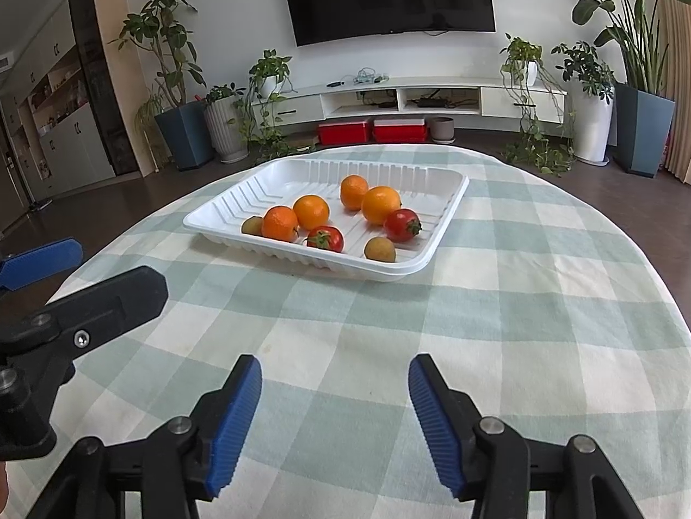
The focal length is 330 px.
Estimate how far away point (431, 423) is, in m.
0.087
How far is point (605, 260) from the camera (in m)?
0.231
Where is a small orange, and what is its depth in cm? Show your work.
Position in the image: (382, 199)
Edges: (364, 217), (394, 190)
Span in pixels = √((394 - 364)² + (217 - 190)²) = 40 px
Physical span ≈ 3.9 cm
Distance = focal length · physical span / span in pixels = 330 · 3.9 / 40 = 32.2 cm
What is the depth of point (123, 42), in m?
1.681
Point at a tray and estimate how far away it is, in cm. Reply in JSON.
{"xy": [433, 192], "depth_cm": 36.3}
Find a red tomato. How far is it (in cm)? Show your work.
Position in the image: (403, 224)
Edges: (385, 232), (418, 218)
Span in pixels = √((418 - 385)² + (232 - 218)²) = 36 px
Physical span ≈ 3.2 cm
Distance = focal length · physical span / span in pixels = 330 · 3.2 / 36 = 29.3 cm
